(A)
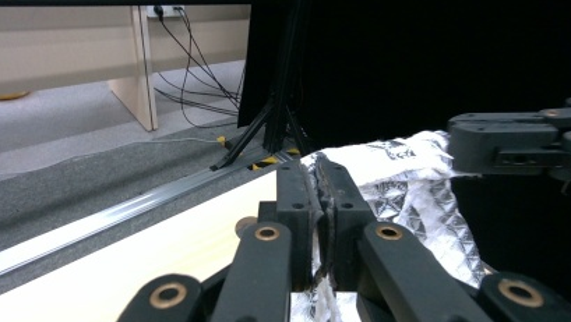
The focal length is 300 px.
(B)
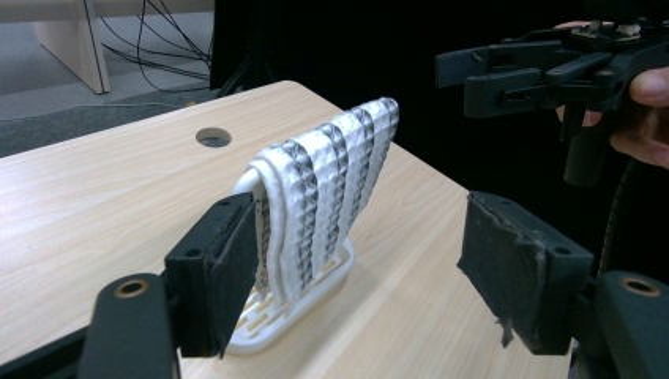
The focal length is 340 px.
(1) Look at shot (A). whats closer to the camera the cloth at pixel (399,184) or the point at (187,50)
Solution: The cloth at pixel (399,184)
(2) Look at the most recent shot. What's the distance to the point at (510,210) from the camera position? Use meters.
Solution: 0.09 meters
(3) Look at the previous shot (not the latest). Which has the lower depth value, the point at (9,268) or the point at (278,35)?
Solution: The point at (9,268)
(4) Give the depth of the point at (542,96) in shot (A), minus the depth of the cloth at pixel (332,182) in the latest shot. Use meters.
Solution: 0.57 meters
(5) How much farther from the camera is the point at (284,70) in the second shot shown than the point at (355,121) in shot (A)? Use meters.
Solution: 0.23 meters
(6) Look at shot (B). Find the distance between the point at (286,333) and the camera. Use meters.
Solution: 0.31 meters
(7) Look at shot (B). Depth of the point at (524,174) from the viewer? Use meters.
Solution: 0.99 meters
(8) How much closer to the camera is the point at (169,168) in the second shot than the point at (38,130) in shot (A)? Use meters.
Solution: 1.03 meters
